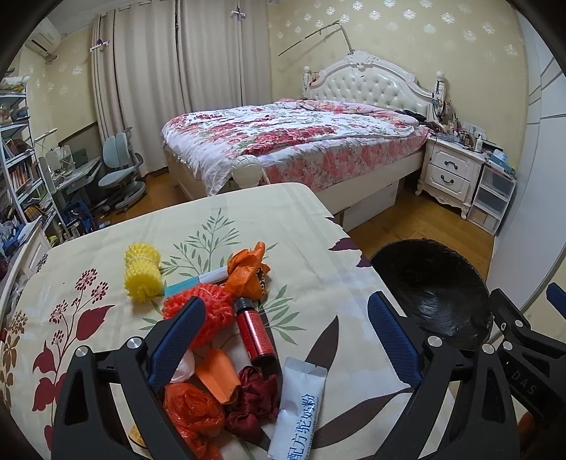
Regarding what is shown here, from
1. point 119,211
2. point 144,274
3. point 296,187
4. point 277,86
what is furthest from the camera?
point 277,86

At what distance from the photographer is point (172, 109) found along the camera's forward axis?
2.096 meters

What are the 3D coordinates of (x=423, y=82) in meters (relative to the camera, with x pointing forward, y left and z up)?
(1.346, -1.338, 1.485)

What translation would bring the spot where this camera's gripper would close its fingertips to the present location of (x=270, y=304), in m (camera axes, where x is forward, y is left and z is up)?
(0.093, 0.014, -0.036)

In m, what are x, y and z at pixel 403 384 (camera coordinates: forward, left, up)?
(0.144, -0.110, -0.136)

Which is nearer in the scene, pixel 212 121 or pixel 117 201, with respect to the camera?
pixel 212 121

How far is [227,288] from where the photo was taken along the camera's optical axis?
21.4 cm

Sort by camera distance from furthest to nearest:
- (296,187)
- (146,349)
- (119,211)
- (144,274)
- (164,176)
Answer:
(164,176) → (119,211) → (296,187) → (144,274) → (146,349)

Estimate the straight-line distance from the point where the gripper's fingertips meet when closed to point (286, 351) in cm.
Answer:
8.7

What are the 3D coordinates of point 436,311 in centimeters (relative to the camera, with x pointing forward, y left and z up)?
(34.9, -31.4, -15.3)

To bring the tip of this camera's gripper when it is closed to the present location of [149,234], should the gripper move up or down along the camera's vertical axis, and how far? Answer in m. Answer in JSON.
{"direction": "up", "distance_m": 0.040}

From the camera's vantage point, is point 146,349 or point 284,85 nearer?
point 146,349

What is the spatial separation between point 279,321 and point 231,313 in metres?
0.052

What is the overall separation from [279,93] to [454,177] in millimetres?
2767

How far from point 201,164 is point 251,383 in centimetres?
70.5

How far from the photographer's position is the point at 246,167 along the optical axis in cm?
57.9

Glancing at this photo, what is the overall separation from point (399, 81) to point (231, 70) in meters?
2.127

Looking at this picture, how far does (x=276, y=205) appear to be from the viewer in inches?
15.12

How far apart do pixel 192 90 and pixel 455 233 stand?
10.403 ft

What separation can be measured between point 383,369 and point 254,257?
0.175 metres

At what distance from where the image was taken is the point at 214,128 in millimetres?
1075

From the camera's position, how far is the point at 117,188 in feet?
6.416

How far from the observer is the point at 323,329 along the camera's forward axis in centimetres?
19.9

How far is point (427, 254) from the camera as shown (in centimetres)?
38.7

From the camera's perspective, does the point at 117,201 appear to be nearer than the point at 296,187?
No

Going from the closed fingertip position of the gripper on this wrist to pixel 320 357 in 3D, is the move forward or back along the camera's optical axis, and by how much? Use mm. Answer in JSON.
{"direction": "forward", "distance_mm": 45}

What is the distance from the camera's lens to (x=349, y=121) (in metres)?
1.139
